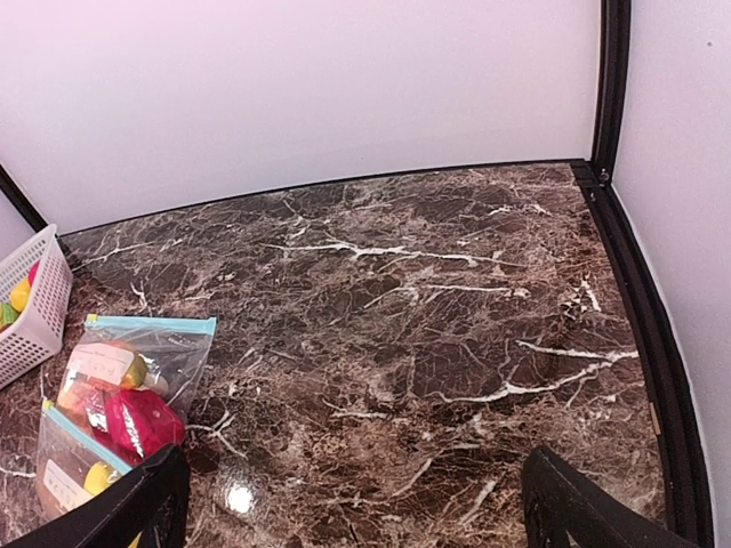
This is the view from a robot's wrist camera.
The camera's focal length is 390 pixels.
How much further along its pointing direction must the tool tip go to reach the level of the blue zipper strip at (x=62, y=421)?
135 mm

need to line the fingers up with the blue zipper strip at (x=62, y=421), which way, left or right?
Left

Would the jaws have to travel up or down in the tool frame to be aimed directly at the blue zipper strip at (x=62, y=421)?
Down

